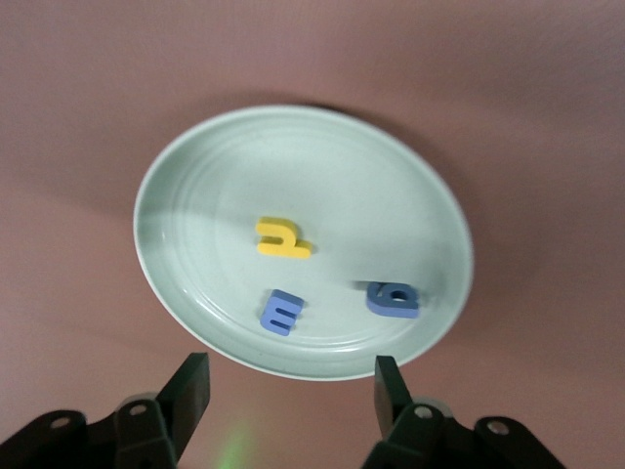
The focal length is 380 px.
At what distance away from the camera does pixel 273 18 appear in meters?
0.176

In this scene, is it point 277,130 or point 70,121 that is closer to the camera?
point 277,130

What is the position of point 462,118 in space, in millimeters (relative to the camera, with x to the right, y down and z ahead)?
(73, -60, 188)

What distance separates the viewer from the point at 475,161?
19.9 centimetres

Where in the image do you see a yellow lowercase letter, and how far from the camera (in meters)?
(281, 238), 0.237 meters

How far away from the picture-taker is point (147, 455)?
0.085m

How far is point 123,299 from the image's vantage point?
0.304 meters

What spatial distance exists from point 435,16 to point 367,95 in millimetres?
44

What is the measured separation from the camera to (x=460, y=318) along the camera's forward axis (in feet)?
0.860

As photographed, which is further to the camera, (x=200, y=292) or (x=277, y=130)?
(x=200, y=292)

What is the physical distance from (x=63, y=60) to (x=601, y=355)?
0.384m

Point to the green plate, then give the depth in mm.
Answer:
[195, 195], 228 mm

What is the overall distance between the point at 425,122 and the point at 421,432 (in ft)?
0.478

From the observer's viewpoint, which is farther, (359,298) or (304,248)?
(359,298)

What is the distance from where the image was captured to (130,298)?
302 millimetres

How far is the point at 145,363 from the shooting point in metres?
0.351

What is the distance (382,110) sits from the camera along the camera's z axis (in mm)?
192

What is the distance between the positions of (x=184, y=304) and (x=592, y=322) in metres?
0.275

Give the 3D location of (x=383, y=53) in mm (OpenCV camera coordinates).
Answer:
(32, -87, 177)

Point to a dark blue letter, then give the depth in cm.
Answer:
(393, 298), 24.6 cm
